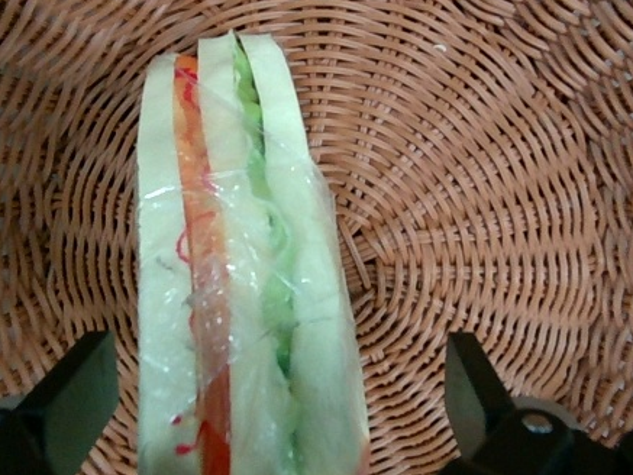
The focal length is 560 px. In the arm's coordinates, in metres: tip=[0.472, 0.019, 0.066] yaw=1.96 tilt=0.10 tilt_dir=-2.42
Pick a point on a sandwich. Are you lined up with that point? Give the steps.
Sandwich: pixel (244, 286)
Going straight down, the gripper lands at: (285, 342)
Error right in the image: about -0.006 m
Error up in the image: about 0.026 m
Image right, in the arm's axes = (cos(yaw), sin(yaw)) = (cos(1.96), sin(1.96)) = (-0.379, 0.925)
Image up, in the arm's axes = (-sin(yaw), cos(yaw)) = (-0.925, -0.379)
Move = error right * image right + error up * image up = -0.006 * (-0.379, 0.925) + 0.026 * (-0.925, -0.379) = (-0.022, -0.015) m
Goal = tip + move = (0.472, 0.019) + (-0.022, -0.015) = (0.450, 0.004) m
Distance to move = sqrt((-0.022)^2 + (-0.015)^2) = 0.027 m
Lined up (within 0.02 m)? 0.027 >= 0.02, so no
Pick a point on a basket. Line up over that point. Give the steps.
Basket: pixel (513, 99)
Going straight down, the gripper lands at: (285, 342)
Error right in the image: about 0.080 m
Error up in the image: about 0.072 m
Image right, in the arm's axes = (cos(yaw), sin(yaw)) = (cos(1.96), sin(1.96)) = (-0.379, 0.925)
Image up, in the arm's axes = (-sin(yaw), cos(yaw)) = (-0.925, -0.379)
Move = error right * image right + error up * image up = 0.080 * (-0.379, 0.925) + 0.072 * (-0.925, -0.379) = (-0.097, 0.047) m
Goal = tip + move = (0.472, 0.019) + (-0.097, 0.047) = (0.375, 0.066) m
Distance to move = sqrt((-0.097)^2 + 0.047^2) = 0.108 m
Lined up before the move (within 0.02 m)? 0.108 >= 0.02, so no
